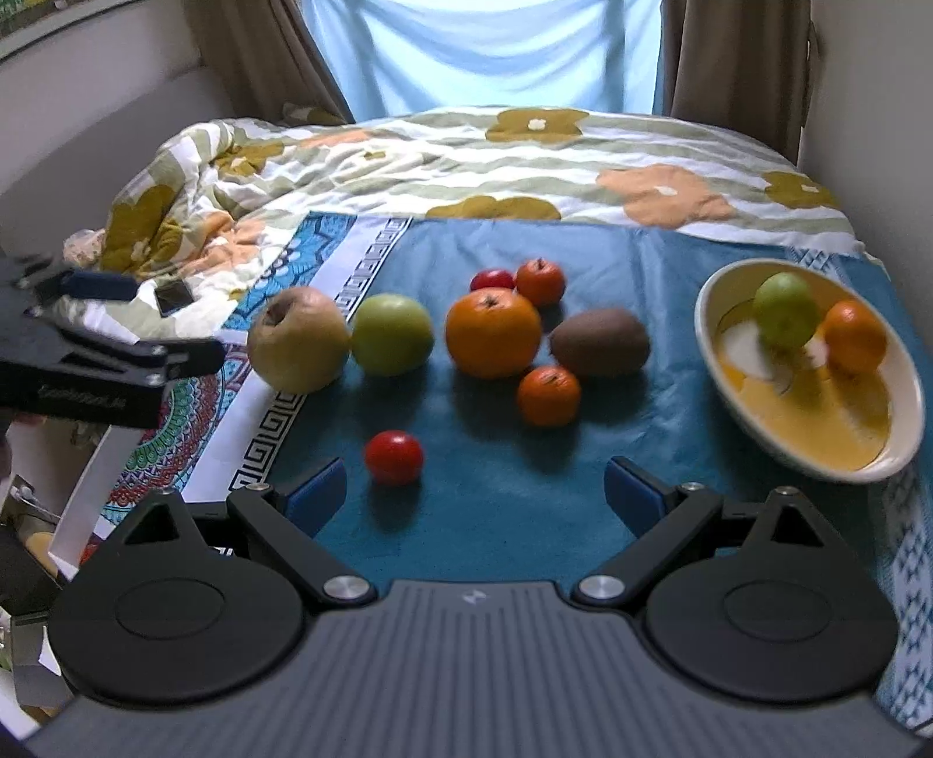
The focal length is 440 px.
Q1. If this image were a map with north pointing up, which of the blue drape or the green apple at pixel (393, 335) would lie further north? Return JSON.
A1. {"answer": "the blue drape"}

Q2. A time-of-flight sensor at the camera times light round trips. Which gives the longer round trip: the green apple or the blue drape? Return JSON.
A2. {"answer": "the blue drape"}

